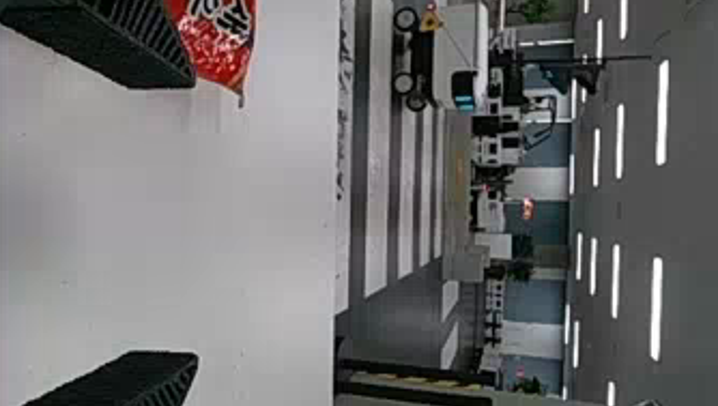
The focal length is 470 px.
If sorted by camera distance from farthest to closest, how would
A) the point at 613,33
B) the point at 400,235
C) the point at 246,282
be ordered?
the point at 613,33, the point at 400,235, the point at 246,282

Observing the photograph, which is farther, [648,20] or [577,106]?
[577,106]

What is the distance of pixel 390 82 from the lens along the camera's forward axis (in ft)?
12.143

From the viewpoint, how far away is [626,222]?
7.226m

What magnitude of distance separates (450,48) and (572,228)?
8.810 metres

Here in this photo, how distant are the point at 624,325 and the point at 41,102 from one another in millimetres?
8228

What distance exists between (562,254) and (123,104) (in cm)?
1213.5

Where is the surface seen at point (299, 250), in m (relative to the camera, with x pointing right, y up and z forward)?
(-0.063, -0.051, 0.504)

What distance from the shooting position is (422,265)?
200.56 inches

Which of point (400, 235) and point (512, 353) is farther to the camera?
point (512, 353)

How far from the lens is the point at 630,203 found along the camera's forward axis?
7.077 m

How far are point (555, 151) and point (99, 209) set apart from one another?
1222.8 cm

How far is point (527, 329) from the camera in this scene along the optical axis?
1178.7 centimetres

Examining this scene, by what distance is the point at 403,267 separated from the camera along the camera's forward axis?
420.2 centimetres

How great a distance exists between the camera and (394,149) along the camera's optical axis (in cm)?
383.7

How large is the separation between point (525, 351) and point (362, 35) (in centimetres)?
1086.0

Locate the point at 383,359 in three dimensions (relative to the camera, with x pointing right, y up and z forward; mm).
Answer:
(199, -1258, 3693)

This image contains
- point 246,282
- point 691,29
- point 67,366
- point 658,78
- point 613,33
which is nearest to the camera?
point 67,366

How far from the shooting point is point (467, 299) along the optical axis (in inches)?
392.54

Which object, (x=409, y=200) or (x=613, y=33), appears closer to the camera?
(x=409, y=200)

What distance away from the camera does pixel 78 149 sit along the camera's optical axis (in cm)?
25.3

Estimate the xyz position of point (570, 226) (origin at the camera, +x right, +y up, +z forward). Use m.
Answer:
(5.104, -0.576, 11.105)

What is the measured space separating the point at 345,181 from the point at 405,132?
161.6cm
